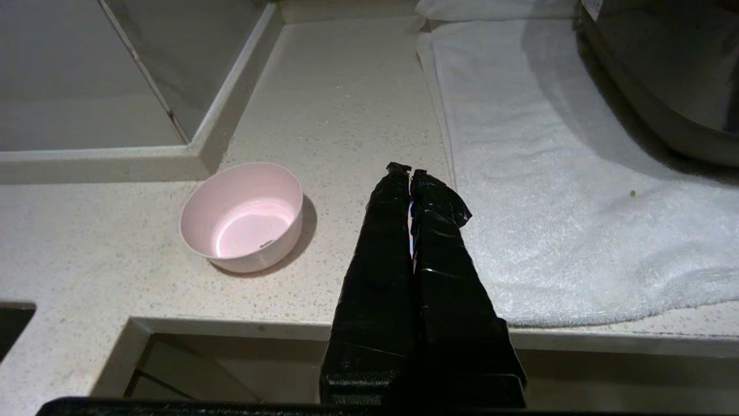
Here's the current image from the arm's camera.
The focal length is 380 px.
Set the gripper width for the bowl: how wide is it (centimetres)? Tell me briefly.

Just about 12.2 cm.

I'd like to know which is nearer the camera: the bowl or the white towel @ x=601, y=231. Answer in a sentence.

The white towel is in front.

